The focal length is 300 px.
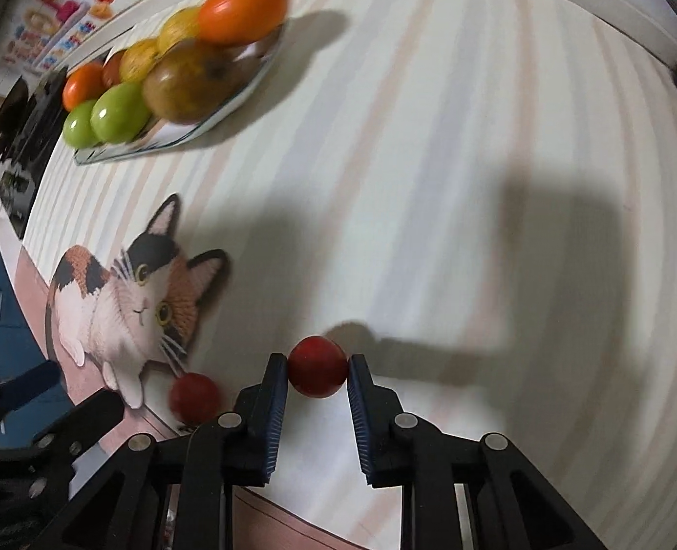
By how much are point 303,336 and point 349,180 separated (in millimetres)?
85

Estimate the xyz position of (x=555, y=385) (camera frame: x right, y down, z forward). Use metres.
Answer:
(0.109, 0.052, 0.114)

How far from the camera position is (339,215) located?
6.11 inches

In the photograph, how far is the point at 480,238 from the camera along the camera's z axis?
13.5 cm

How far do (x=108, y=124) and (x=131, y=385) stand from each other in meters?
0.214

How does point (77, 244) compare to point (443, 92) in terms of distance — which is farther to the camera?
point (77, 244)

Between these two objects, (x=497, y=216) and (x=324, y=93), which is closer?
(x=497, y=216)

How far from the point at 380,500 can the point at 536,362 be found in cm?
10.5

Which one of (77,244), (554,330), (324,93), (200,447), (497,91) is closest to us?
(200,447)

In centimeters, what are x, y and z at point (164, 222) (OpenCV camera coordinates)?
(-12.4, -3.9, 18.9)

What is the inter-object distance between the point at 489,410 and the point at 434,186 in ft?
0.373

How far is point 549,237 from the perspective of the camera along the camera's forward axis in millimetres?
126

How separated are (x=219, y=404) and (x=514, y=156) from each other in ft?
0.698

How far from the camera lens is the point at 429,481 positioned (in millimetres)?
49

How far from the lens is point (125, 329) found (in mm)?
186

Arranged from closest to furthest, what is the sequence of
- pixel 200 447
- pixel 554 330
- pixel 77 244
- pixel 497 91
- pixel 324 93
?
pixel 200 447 < pixel 554 330 < pixel 497 91 < pixel 324 93 < pixel 77 244

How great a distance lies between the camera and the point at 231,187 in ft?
0.580

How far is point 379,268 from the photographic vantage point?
14.6 centimetres

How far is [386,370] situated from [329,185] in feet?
0.328

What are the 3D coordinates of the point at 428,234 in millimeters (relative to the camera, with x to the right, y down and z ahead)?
(44, -20, 142)

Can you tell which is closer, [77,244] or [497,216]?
[497,216]

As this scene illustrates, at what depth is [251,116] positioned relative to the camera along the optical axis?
0.184 m

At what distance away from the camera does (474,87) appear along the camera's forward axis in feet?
0.481
